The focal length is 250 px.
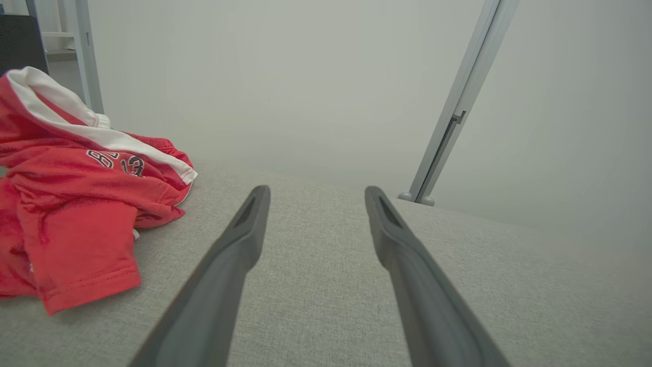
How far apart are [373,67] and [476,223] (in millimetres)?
419

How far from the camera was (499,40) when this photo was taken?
0.554 meters

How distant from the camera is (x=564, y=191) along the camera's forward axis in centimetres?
68.8

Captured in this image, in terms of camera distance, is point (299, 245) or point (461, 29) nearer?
point (299, 245)

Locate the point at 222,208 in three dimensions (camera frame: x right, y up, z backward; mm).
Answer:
(-136, -43, -327)

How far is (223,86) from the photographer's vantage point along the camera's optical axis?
67.1cm

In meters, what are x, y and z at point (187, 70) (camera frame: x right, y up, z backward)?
(-0.373, 0.284, -0.661)

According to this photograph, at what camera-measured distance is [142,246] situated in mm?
250

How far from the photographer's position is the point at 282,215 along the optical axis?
33.7 centimetres

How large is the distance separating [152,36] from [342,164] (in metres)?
0.611

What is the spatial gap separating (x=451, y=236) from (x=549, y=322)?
14.2 centimetres

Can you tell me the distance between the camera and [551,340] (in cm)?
23.4

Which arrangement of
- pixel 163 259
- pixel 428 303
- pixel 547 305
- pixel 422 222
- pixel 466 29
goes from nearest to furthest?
pixel 428 303, pixel 163 259, pixel 547 305, pixel 422 222, pixel 466 29

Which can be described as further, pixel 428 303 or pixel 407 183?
pixel 407 183

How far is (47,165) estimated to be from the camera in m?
0.199

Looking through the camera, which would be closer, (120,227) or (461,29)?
(120,227)

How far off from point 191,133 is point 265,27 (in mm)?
375

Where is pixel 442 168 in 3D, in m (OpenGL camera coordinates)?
(0.334, 0.020, -0.709)

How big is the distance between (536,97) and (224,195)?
736mm

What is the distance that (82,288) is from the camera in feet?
0.579

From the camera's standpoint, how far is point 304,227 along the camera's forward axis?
0.321 metres

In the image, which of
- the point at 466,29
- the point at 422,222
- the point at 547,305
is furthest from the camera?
the point at 466,29

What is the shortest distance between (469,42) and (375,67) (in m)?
0.217
